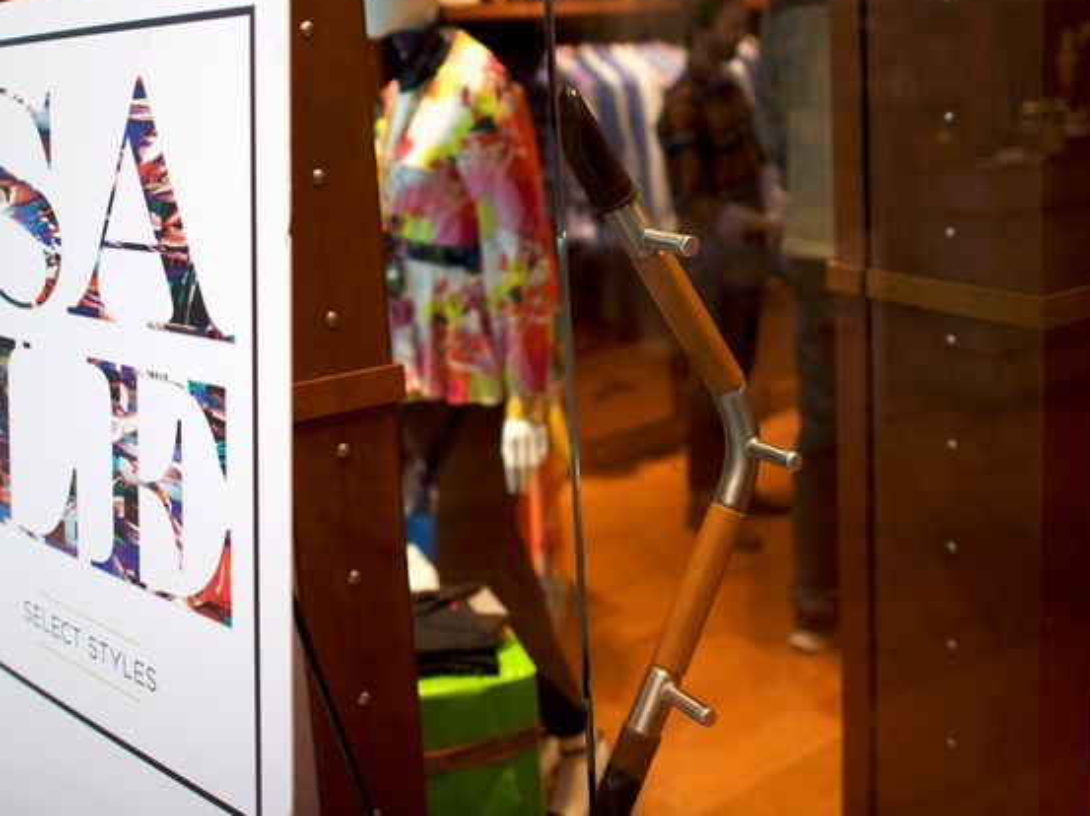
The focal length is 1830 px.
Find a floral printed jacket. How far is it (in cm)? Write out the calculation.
Pixel: (466, 235)
Endpoints: (450, 34), (485, 401)
Span in pixels = √((485 − 450)² + (401 − 34)²) = 369 px
True span ≈ 72.5 cm
Depth = focal length × true span ÷ span in pixels = 1830 × 72.5 ÷ 369 = 359.6 cm
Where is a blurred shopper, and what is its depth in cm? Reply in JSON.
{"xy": [809, 263], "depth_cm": 424.1}
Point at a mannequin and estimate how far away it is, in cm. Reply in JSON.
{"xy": [468, 290], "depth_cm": 363.6}
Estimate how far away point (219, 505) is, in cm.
235.3
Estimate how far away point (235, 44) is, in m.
2.30
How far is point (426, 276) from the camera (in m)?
3.66
